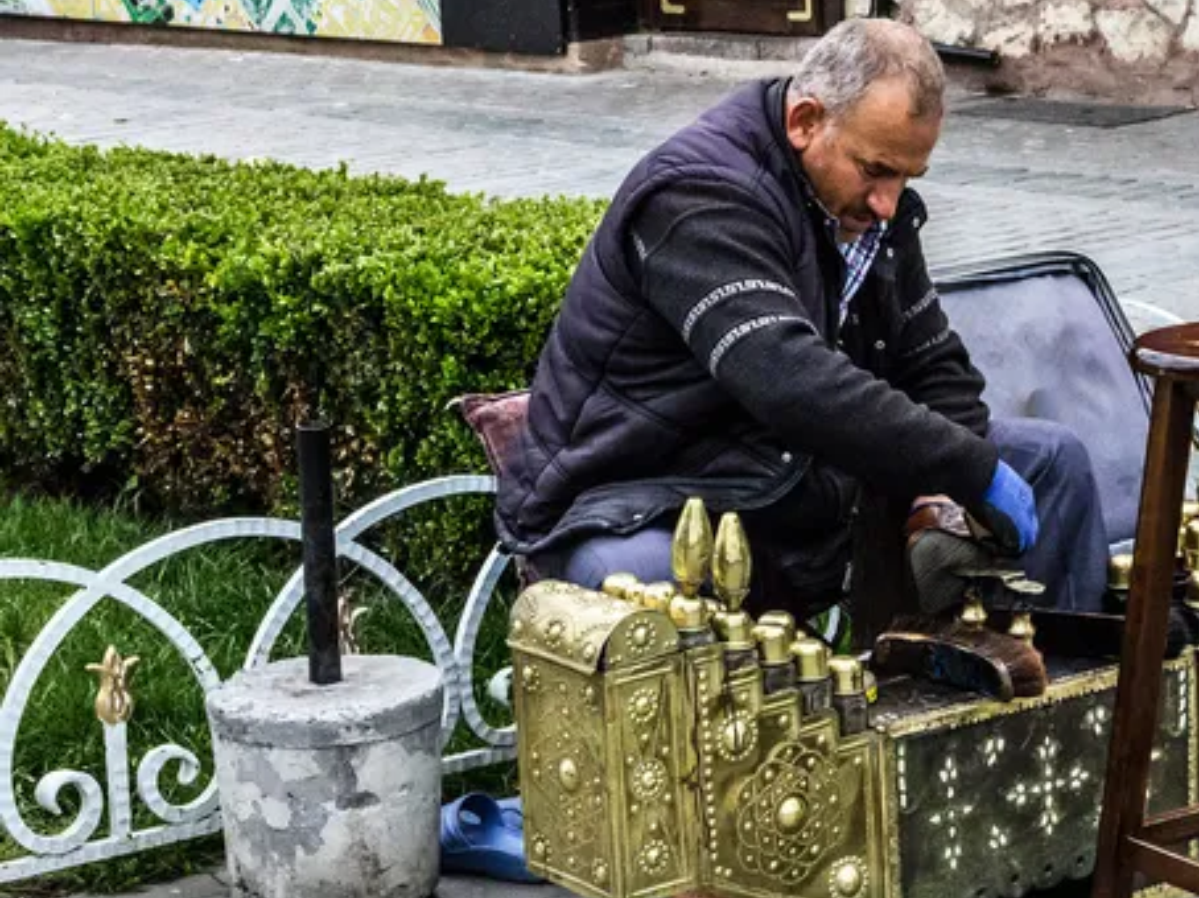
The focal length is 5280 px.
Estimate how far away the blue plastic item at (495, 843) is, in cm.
874.5
